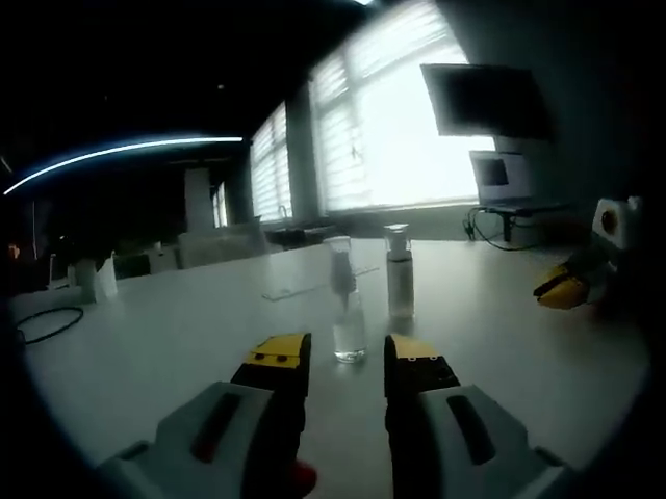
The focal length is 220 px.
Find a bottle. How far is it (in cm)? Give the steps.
Pixel: (399, 244)
Opposite edges: (387, 272), (412, 270)
Span in pixels = sqrt((412 - 387)**2 + (272 - 270)**2) = 25 px
Physical span ~ 3.0 cm
Depth = focal length * physical span / span in pixels = 220 * 3.0 / 25 = 26.4 cm
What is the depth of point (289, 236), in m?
2.01
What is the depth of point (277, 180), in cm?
312.2
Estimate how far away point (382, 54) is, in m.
1.35
